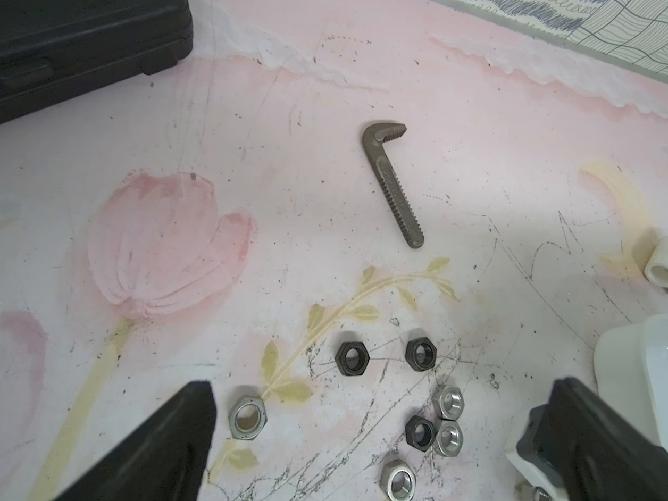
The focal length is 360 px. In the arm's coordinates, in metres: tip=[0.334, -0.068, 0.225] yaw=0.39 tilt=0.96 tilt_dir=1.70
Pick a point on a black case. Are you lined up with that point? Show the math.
Black case: at (32, 2)
Going straight down, the gripper lands at: (285, 387)
Error right in the picture ~ -0.213 m
Error up in the picture ~ 0.232 m
Picture right, in the arm's axes = (cos(yaw), sin(yaw)) = (cos(0.39), sin(0.39)) = (0.925, 0.380)
Picture up, in the arm's axes = (-sin(yaw), cos(yaw)) = (-0.380, 0.925)
Move = error right * picture right + error up * picture up = -0.213 * (0.925, 0.380) + 0.232 * (-0.380, 0.925) = (-0.285, 0.134) m
New position = tip + move = (0.334, -0.068) + (-0.285, 0.134) = (0.049, 0.066) m
Length of the move = sqrt((-0.285)**2 + 0.134**2) = 0.315 m
Lined up (within 0.02 m)? 0.315 >= 0.02, so no
